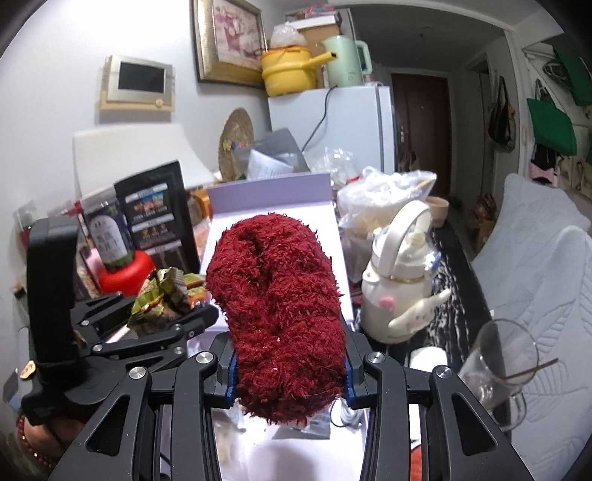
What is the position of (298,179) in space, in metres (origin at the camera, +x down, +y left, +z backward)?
(-0.105, -0.004, -0.390)

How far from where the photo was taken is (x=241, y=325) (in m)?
0.09

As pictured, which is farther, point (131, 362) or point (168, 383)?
point (131, 362)

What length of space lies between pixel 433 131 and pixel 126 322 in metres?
3.87

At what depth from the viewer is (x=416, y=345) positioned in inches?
11.18

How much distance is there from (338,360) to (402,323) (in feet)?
0.66

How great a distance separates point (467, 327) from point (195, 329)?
39.1 cm

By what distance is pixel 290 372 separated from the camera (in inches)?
2.88

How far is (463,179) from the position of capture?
258.1 cm

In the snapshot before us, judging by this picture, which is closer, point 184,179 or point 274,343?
point 274,343

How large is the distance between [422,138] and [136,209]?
373.3 centimetres

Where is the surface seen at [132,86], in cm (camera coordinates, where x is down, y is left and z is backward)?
(-38.5, 39.3, -36.6)

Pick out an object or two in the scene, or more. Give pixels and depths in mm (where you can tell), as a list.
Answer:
- tilted glass (499, 356)
- white teapot (401, 288): 245 mm

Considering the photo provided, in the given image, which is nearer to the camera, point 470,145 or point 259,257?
point 259,257

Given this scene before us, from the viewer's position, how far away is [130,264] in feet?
0.90

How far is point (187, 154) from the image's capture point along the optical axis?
1.857ft

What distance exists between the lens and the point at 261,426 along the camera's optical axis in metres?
0.20

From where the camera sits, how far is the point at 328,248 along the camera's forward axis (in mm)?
348
